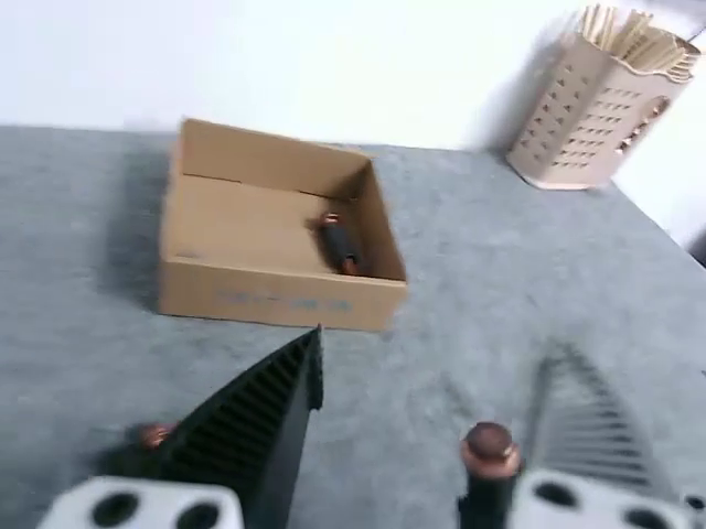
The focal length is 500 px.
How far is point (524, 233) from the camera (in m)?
0.510
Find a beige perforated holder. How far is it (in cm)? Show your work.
Location: (601, 99)
Endpoints: (558, 188), (627, 65)
Span in the image = √((627 − 558)² + (188 − 65)²) = 141 px
Actual span ≈ 15.2 cm
Distance from the camera = focal length × actual span / span in the image = 500 × 15.2 / 141 = 53.9 cm
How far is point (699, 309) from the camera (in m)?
0.508
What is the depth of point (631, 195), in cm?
82.3
